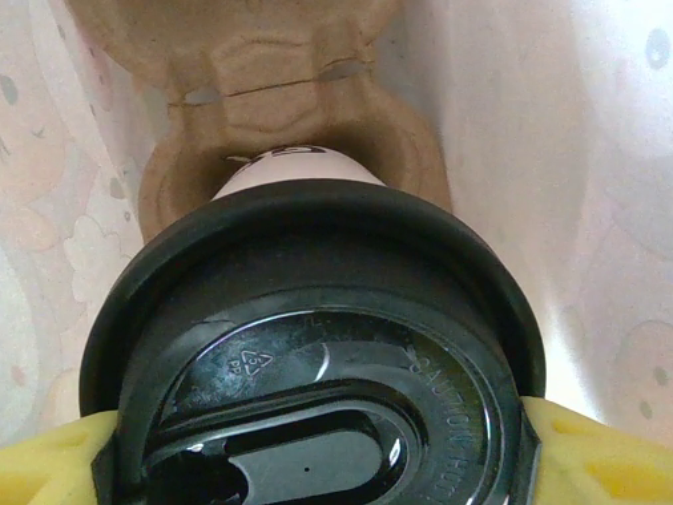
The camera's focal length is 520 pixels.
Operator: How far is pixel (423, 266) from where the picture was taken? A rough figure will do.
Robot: 9 cm
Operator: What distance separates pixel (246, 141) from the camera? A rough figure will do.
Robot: 17 cm
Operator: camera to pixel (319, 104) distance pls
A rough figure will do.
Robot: 17 cm
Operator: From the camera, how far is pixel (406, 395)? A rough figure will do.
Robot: 8 cm
